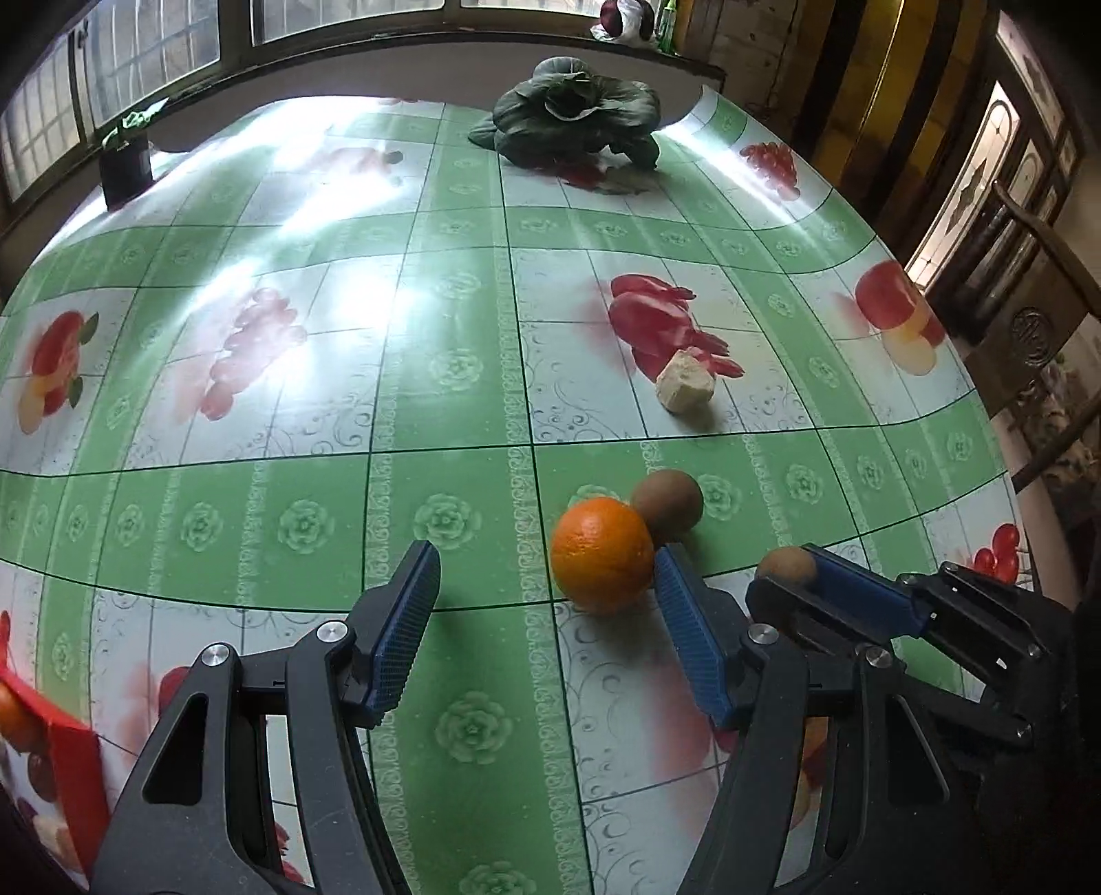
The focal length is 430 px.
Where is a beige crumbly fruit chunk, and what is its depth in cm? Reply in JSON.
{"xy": [686, 383], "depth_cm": 16.5}
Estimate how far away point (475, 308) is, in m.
0.197
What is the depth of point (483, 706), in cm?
10.9
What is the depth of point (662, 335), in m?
0.202
